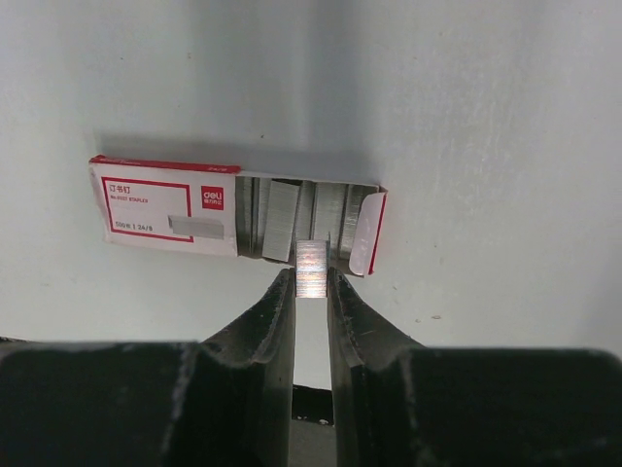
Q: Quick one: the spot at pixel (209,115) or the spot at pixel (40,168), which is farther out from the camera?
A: the spot at pixel (40,168)
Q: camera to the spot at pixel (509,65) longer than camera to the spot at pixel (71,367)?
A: yes
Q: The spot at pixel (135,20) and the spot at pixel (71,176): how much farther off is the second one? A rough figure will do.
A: 3 cm
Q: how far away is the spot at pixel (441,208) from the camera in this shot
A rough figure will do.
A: 15 cm
